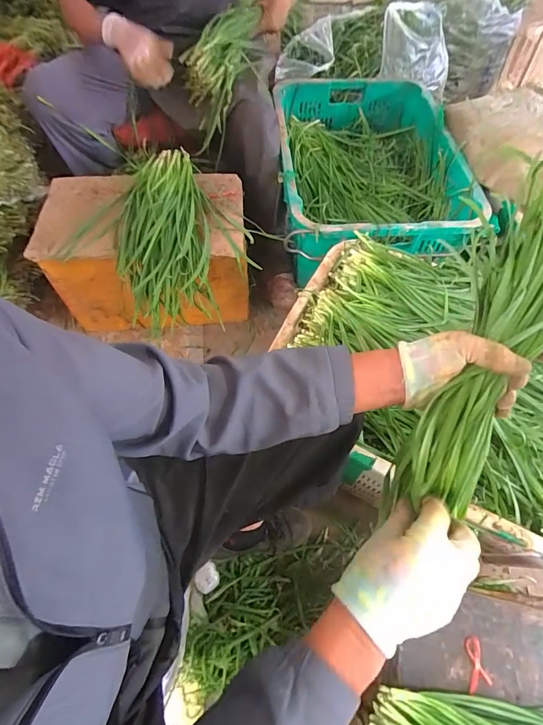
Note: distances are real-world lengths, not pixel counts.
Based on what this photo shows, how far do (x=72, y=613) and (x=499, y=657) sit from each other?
2.076ft

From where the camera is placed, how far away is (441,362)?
378mm

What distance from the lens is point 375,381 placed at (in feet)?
1.363

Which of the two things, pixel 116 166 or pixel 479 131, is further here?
pixel 116 166

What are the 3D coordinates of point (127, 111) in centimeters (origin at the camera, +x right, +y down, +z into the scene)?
(-40.7, -70.7, 108.7)

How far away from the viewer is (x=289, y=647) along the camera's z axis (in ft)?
1.094

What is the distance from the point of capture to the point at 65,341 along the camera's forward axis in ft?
1.036

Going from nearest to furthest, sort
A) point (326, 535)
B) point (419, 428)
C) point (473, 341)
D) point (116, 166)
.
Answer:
point (473, 341)
point (419, 428)
point (326, 535)
point (116, 166)

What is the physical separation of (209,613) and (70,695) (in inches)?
24.69

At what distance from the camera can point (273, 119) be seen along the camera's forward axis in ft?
3.253

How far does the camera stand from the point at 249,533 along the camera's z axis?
2.443 feet

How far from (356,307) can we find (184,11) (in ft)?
2.937

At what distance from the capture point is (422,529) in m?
0.348

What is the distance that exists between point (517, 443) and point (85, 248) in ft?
3.036

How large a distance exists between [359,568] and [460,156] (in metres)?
1.093

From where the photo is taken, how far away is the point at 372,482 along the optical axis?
2.404ft

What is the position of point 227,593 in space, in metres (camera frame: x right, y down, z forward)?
(-0.094, 0.487, 0.813)

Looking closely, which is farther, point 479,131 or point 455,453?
point 479,131

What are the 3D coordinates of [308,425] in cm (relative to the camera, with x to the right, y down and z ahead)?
(4.0, 6.7, 41.5)

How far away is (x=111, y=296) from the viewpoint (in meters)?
1.013

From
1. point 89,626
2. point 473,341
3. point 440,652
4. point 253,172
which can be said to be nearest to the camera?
point 89,626

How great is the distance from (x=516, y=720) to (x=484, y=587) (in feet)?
0.522

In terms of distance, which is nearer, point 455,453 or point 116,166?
point 455,453
